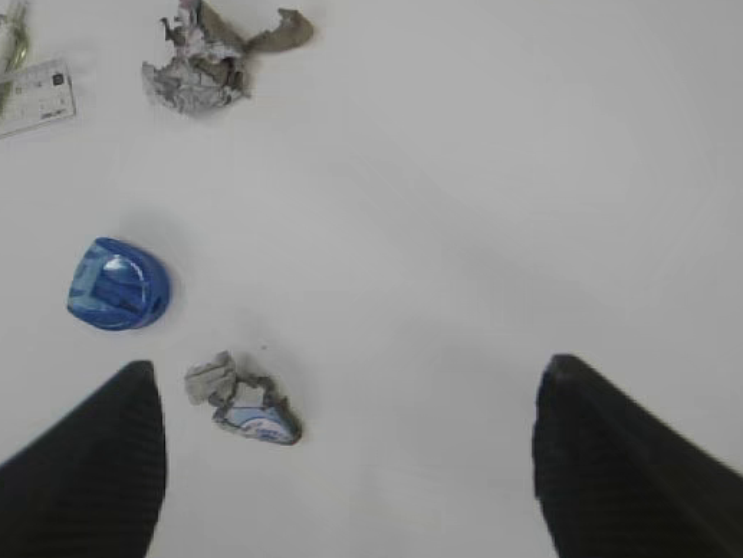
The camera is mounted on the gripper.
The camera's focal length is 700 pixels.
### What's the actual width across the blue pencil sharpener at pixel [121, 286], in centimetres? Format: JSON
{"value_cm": 4.3}

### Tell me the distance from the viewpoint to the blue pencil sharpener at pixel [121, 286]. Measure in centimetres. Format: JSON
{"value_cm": 30.4}

